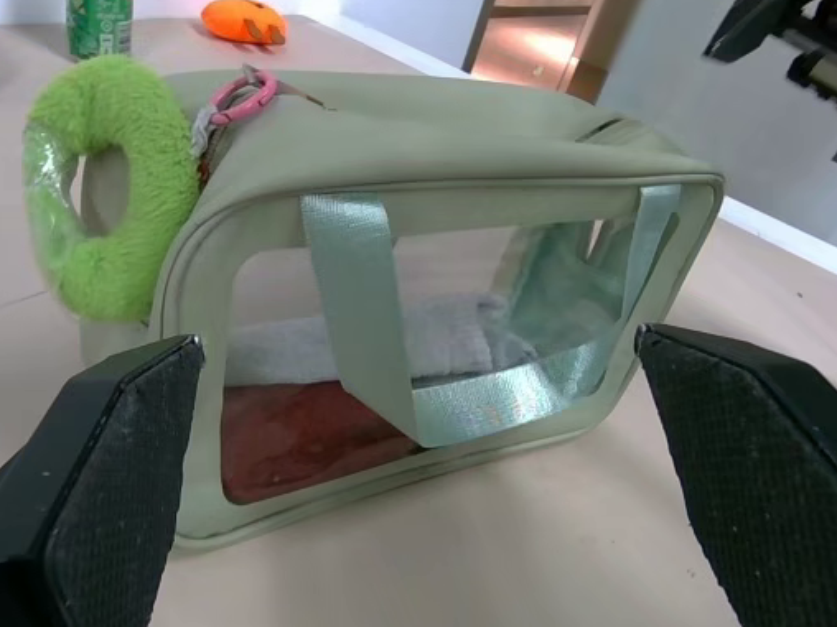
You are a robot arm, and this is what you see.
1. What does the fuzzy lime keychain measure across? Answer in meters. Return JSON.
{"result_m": 0.048}
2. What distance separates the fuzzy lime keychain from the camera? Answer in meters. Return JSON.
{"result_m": 0.171}
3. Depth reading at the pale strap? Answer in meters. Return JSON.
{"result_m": 0.179}
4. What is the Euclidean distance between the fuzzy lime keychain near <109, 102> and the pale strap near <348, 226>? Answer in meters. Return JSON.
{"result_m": 0.071}
